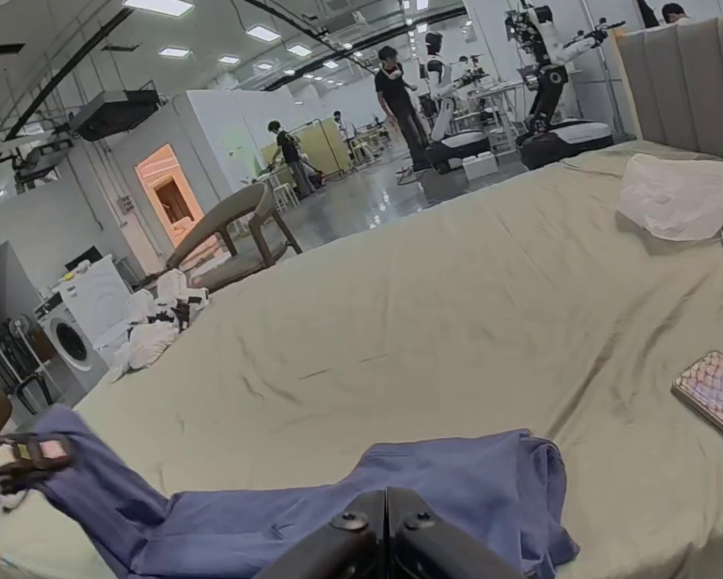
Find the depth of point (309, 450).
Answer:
44.3cm
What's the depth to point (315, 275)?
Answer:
104.4cm
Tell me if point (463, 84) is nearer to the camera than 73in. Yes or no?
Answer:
No
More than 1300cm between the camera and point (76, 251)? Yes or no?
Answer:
No
